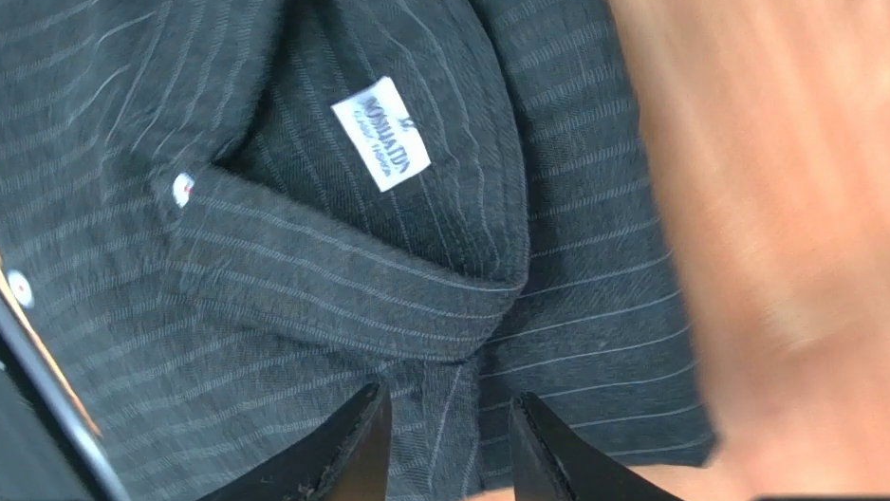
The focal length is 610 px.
Operator: Suppose the pinstriped cloth near <250, 288> gets nudged to the left in the picture; would it end up more centred?
Robot: no
Operator: If the arm jogs its gripper a bit to the right in the camera image, does that move it toward or away from the white button near <18, 284>?
Robot: away from
